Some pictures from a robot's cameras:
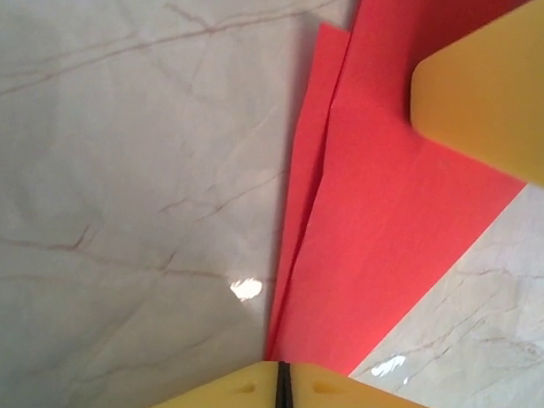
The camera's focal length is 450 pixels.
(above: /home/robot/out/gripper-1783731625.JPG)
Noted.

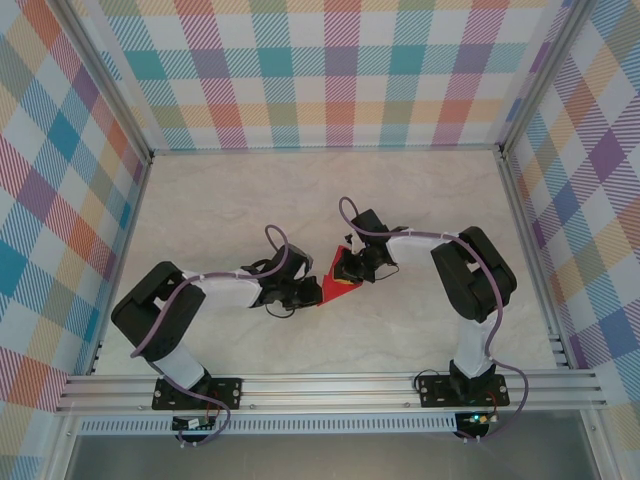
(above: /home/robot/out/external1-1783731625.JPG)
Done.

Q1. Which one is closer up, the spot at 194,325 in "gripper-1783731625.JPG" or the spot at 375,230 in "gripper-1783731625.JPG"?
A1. Going with the spot at 194,325 in "gripper-1783731625.JPG".

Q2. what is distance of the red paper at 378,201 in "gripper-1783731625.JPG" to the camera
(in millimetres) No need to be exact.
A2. The red paper at 378,201 in "gripper-1783731625.JPG" sits about 102 mm away.

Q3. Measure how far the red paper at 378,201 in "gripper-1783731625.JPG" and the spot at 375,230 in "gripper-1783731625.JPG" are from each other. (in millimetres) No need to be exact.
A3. Just about 7 mm.

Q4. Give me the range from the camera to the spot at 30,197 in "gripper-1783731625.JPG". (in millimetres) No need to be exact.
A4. Approximately 63 mm.

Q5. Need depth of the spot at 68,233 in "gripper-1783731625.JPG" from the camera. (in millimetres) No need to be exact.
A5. Depth: 67 mm.

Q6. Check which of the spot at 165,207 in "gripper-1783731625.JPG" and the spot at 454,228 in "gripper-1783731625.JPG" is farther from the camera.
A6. The spot at 454,228 in "gripper-1783731625.JPG" is more distant.

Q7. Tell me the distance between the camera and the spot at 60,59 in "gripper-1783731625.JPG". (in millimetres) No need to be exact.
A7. 62 mm.

